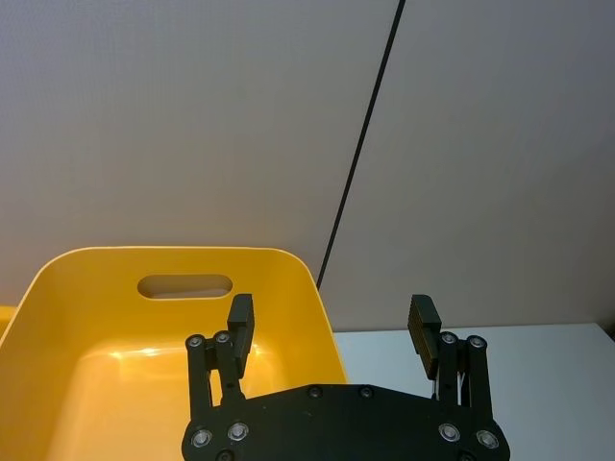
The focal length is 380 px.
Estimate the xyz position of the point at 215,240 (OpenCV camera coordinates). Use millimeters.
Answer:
(-78, 8, 316)

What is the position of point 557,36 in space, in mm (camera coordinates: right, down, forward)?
(168, -132, 253)

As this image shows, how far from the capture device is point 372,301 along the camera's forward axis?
0.406 metres

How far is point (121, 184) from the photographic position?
0.884ft

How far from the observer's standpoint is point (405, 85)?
25.8 cm

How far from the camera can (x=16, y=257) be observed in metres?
0.293

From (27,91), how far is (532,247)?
447 millimetres

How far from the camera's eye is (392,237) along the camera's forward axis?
349 mm

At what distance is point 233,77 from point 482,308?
386 mm

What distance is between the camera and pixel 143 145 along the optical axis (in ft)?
0.834

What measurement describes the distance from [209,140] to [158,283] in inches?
5.71

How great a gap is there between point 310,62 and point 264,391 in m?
0.284

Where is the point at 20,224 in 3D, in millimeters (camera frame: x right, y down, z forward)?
(-213, -5, 275)

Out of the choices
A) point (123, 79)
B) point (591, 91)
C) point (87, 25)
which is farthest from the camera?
point (591, 91)

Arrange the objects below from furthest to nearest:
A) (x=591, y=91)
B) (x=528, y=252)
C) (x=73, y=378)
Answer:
(x=528, y=252), (x=73, y=378), (x=591, y=91)

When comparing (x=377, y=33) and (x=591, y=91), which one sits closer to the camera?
(x=377, y=33)

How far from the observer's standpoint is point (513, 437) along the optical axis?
382 mm

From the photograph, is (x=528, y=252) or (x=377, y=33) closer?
(x=377, y=33)

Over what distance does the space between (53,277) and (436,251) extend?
1.075ft

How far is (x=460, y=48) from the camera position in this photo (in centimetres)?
24.7

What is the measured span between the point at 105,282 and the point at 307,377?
0.600 feet

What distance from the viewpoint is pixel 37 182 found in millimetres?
258

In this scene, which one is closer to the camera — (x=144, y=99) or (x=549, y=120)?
(x=144, y=99)
